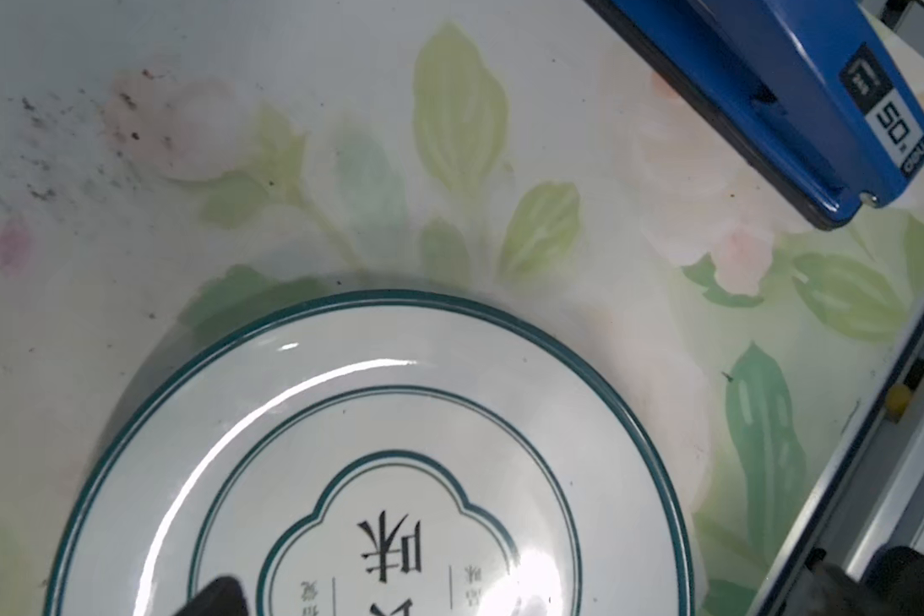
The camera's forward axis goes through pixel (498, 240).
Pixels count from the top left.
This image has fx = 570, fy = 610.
Estimate the camera-relative 3D coordinates of the blue stapler. Units: centimeters. Axes: x right, y down, z forward.
Answer: (6.2, -6.5, 16.7)
